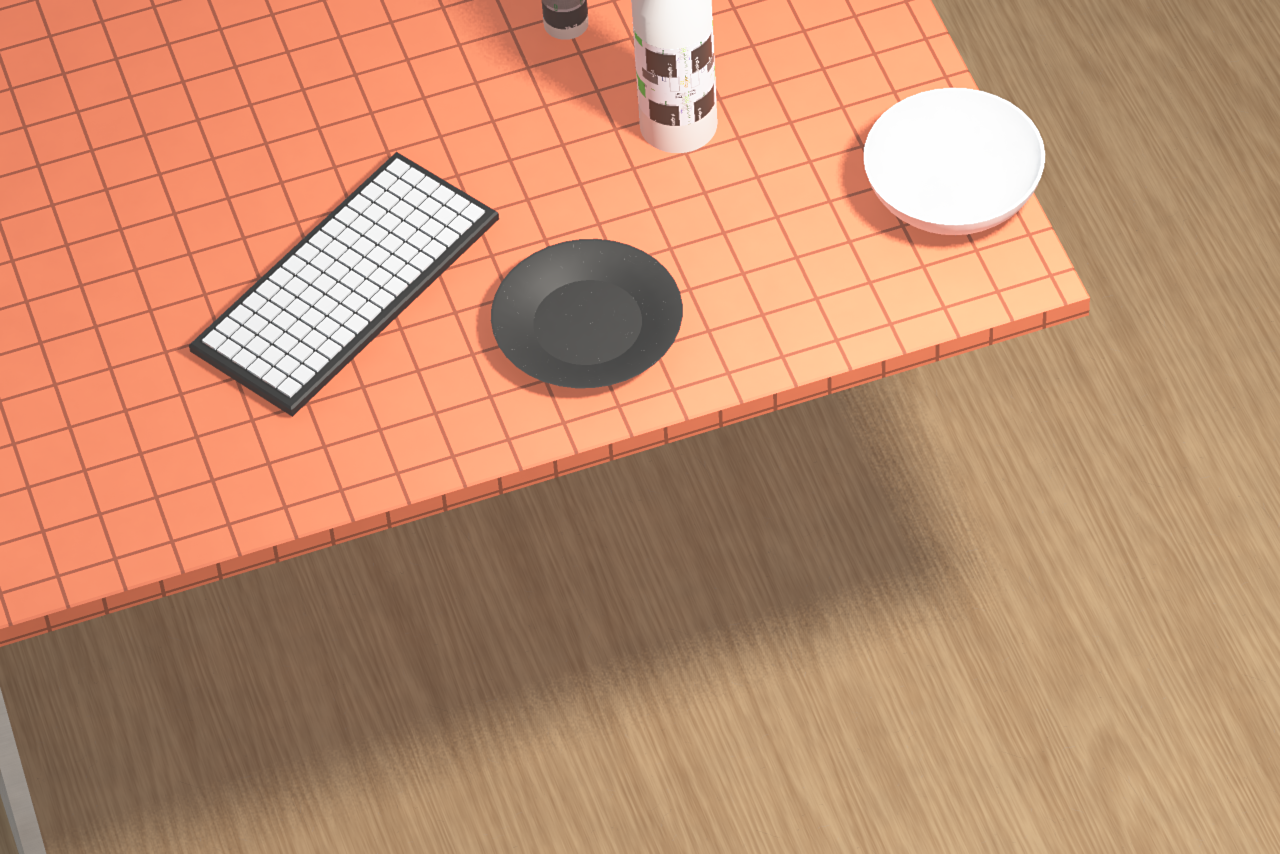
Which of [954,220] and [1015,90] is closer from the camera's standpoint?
[954,220]

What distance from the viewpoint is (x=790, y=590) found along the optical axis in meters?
5.019

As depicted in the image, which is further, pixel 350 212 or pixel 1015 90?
pixel 1015 90

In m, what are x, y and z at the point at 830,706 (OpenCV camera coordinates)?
(0.205, 0.300, 4.923)

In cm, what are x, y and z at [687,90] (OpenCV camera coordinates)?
(4.5, -32.2, 439.0)

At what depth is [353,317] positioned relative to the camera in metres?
4.331

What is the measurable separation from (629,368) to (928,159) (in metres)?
0.385

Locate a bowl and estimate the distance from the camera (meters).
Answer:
[954, 160], 4.432 meters

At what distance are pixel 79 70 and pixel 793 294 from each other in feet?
2.529

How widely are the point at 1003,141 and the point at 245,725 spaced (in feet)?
3.639

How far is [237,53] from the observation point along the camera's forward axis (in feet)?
14.981

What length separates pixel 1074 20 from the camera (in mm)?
5512

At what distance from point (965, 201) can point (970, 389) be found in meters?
0.798

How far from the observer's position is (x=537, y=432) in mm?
4258

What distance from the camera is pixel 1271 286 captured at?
524.8 cm

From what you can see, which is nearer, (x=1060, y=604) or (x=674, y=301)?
(x=674, y=301)

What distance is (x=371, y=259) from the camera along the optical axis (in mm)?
4374

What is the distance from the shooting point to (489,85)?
452.5 centimetres
